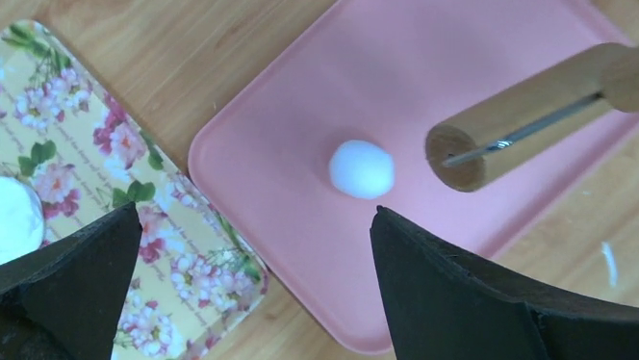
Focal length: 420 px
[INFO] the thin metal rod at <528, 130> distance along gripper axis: 20 mm
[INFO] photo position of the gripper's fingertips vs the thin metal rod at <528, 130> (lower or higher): lower
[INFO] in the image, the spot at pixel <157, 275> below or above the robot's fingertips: below
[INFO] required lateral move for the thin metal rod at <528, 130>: right
